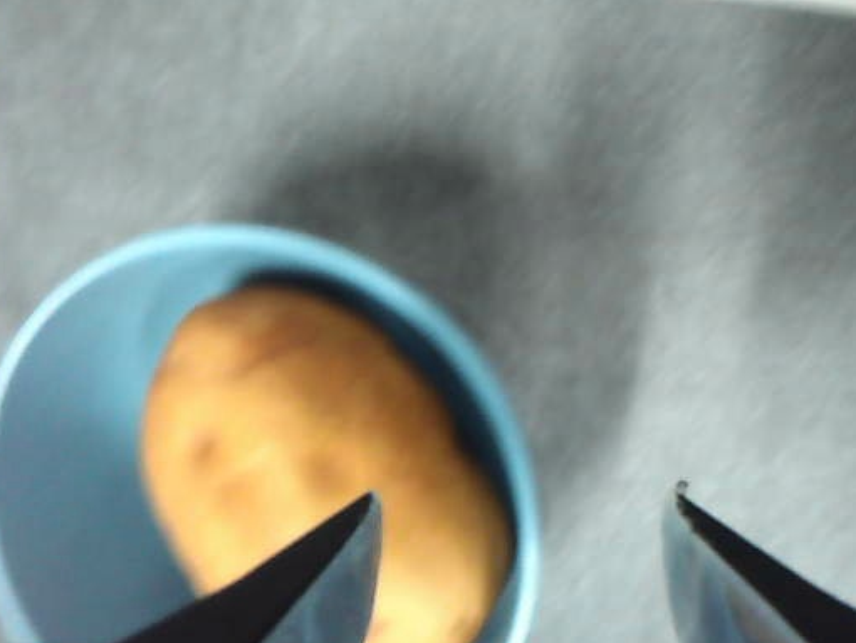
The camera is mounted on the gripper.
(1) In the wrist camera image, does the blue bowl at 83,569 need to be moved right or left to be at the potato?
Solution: Right.
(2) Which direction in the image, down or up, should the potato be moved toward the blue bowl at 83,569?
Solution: Down.
